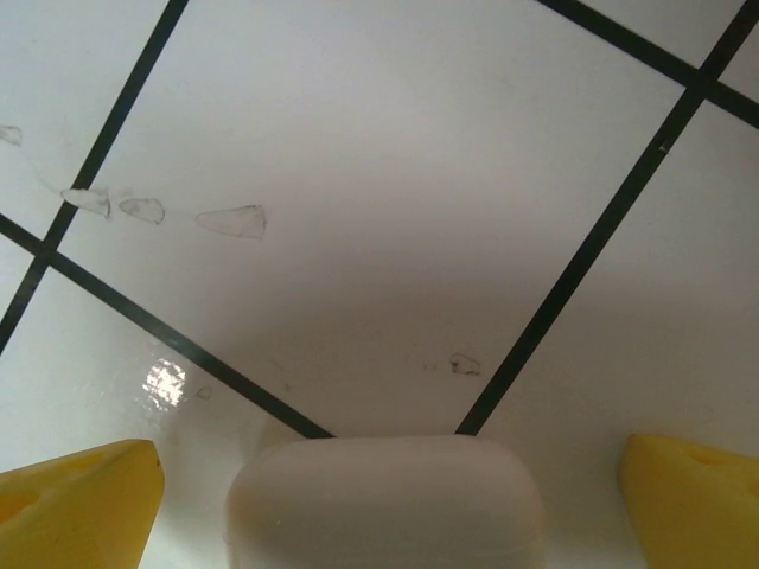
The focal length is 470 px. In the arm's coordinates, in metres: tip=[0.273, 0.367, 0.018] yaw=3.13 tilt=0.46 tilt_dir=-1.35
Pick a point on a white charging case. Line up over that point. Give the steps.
White charging case: pixel (386, 511)
Going straight down, the gripper lands at: (389, 462)
Gap right in the picture: about 0.000 m
Gap up in the picture: about -0.006 m
Picture right, in the arm's axes = (cos(yaw), sin(yaw)) = (cos(3.13), sin(3.13)) = (-1.000, 0.012)
Picture up, in the arm's axes = (-sin(yaw), cos(yaw)) = (-0.012, -1.000)
Move = gap right * picture right + gap up * picture up = 0.000 * (-1.000, 0.012) + (-0.006) * (-0.012, -1.000) = (0.000, 0.006) m
Goal = tip + move = (0.273, 0.367) + (0.000, 0.006) = (0.273, 0.373) m
Distance to move = sqrt(0.000^2 + 0.006^2) = 0.006 m
Already lined up (within 0.02 m)? 0.006 < 0.02, so yes
